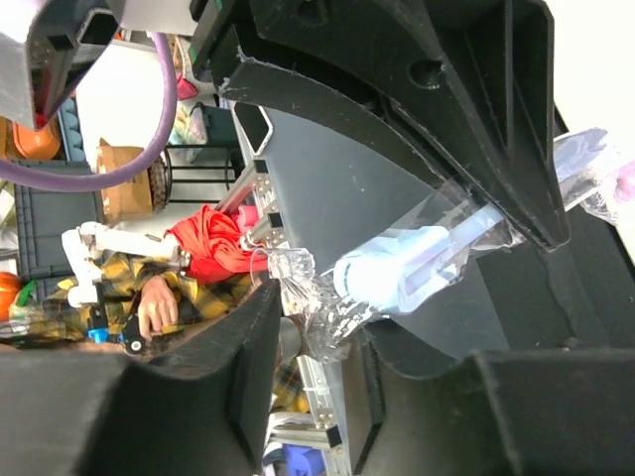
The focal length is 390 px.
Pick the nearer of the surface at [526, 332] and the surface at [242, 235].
the surface at [526, 332]
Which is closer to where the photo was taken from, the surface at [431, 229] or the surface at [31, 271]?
the surface at [431, 229]
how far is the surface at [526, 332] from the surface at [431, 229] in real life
0.369 m
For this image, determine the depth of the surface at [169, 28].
0.112 m
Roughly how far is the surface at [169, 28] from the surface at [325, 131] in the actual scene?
0.543 m
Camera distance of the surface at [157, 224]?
2.171 m
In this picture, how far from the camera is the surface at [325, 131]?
0.640 m
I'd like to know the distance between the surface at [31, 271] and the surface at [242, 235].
1.570 m
